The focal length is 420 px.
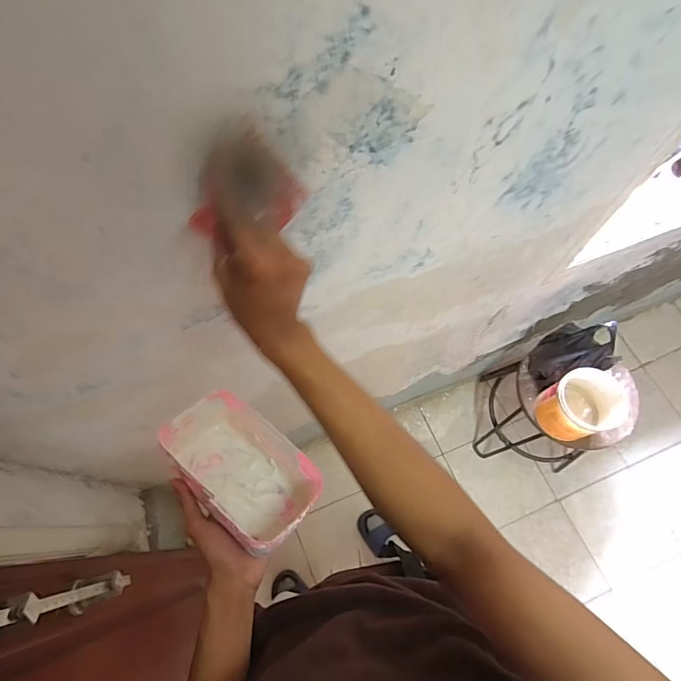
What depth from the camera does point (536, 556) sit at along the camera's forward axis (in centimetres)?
136.1

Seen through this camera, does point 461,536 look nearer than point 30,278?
Yes

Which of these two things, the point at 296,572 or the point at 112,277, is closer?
the point at 112,277

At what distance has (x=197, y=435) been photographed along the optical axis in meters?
0.56

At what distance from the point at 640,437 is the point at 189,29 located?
6.293ft

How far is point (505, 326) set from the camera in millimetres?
1247

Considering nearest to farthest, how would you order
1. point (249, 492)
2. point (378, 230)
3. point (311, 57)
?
1. point (311, 57)
2. point (249, 492)
3. point (378, 230)

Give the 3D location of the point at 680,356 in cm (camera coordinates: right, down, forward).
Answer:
(131.6, 6.3, 171.7)

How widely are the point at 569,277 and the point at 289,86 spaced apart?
37.99 inches

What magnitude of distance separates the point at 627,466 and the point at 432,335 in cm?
113.6

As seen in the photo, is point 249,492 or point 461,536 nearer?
point 461,536

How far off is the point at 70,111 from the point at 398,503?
40.4 cm

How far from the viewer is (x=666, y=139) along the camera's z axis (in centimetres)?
69.1

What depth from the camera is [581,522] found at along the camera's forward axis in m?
1.55

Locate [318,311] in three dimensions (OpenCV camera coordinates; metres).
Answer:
(-0.037, -0.048, 0.698)

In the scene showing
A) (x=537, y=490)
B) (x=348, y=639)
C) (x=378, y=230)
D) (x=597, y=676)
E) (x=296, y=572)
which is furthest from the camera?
(x=537, y=490)

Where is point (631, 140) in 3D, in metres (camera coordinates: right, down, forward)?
(0.423, -0.291, 0.645)

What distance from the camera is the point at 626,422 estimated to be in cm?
117.7

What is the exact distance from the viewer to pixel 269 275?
0.37 meters

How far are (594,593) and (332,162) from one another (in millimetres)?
1532

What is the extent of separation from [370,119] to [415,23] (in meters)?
0.08

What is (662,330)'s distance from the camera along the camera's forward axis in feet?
6.06

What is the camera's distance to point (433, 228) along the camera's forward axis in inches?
25.03
